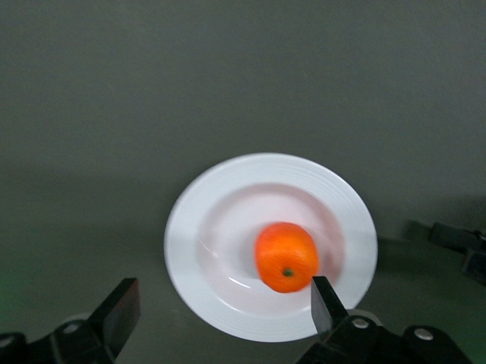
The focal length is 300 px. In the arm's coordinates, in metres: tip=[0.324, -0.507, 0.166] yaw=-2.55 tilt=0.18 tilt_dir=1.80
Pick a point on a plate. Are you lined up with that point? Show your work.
Plate: at (227, 227)
Spot straight below the gripper: (244, 207)
Gap right in the picture ≈ -0.018 m
Gap up in the picture ≈ -0.024 m
Picture right, in the arm's axes = (cos(yaw), sin(yaw)) = (cos(-2.55), sin(-2.55)) = (-0.830, -0.558)
Picture up, in the arm's axes = (-sin(yaw), cos(yaw)) = (0.558, -0.830)
Move = gap right × picture right + gap up × picture up = -0.018 × (-0.830, -0.558) + (-0.024) × (0.558, -0.830) = (0.002, 0.030) m
Goal = tip + move = (0.324, -0.507) + (0.002, 0.030) = (0.326, -0.477) m
Distance to move = √(0.002² + 0.030²) = 0.030 m
Lined up (within 0.02 m)? 0.030 ≥ 0.02, so no
